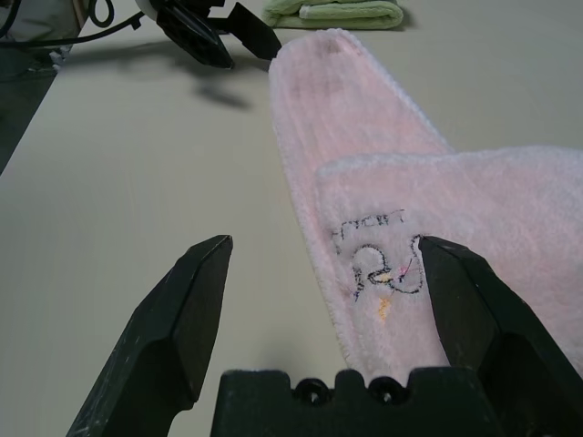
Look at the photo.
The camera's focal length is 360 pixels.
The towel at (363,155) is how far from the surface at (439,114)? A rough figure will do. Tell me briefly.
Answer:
Estimated: 0.12 m.
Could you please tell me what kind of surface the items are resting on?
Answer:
They are resting on a smooth, plain, light-coloured surface that looks like a tabletop.
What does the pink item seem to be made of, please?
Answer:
It seems to be made of a soft, fluffy fabric, like towelling or plush.
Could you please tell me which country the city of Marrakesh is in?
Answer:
Marrakesh is in Morocco.
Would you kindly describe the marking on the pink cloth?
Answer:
It has dark stitched-looking lines forming letter-like shapes and a simple design, with a small yellow-orange patch.
